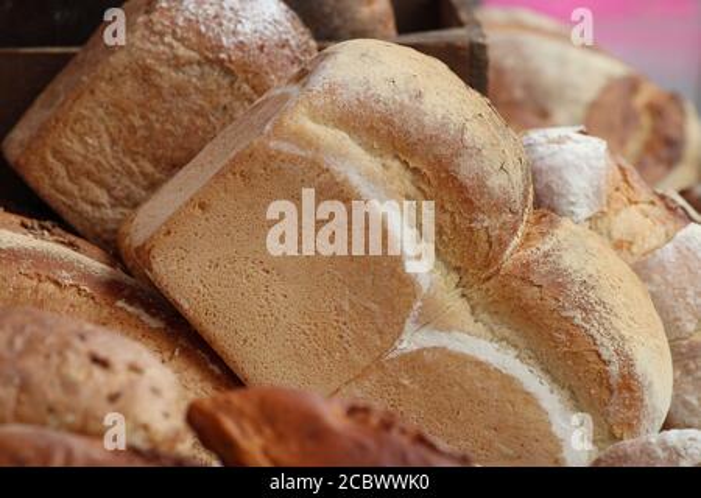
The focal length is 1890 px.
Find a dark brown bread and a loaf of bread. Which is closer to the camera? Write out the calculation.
Dark brown bread: pixel (310, 431), depth ≈ 60.4 cm
Loaf of bread: pixel (382, 316), depth ≈ 81.3 cm
Depths: 60.4 < 81.3
Closer to the camera: dark brown bread
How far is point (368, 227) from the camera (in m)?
0.80
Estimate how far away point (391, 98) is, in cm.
81.6
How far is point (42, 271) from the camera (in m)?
0.83
